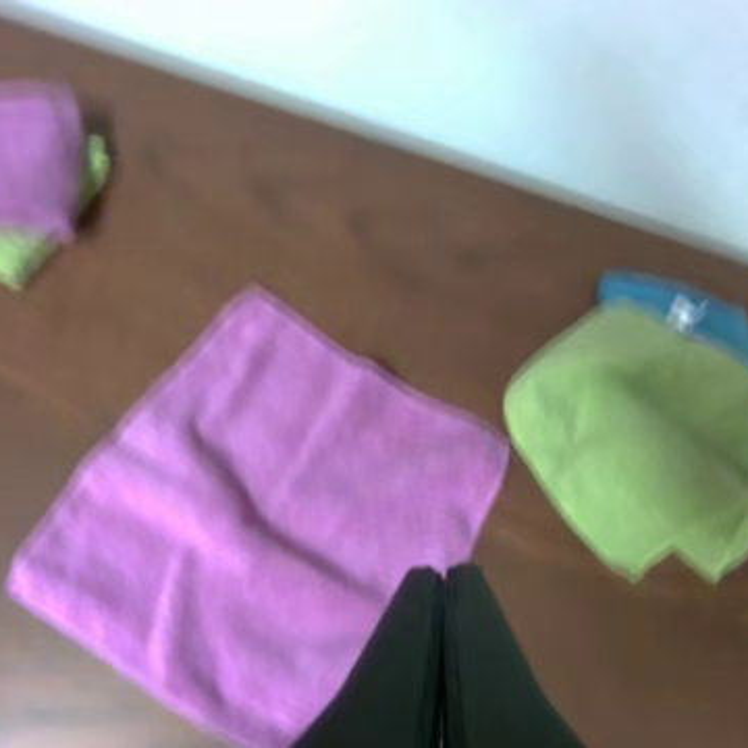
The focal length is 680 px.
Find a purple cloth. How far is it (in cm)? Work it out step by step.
Position in the image: (285, 481)
Edges: (150, 689), (373, 366)
Size in the image = sqrt((373 - 150)^2 + (689 - 366)^2) = 393 px
True size: about 28.9 cm
Distance from the camera = focal length * true size / size in the image = 680 * 28.9 / 393 = 50.0 cm
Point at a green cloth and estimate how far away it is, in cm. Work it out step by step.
Position in the image: (640, 412)
Edges: (567, 521), (745, 365)
Size in the image = sqrt((745 - 567)^2 + (521 - 365)^2) = 237 px
True size: about 19.7 cm
Distance from the camera = focal length * true size / size in the image = 680 * 19.7 / 237 = 56.5 cm
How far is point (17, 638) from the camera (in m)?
0.463
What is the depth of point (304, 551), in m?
0.513
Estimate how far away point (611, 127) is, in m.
0.625
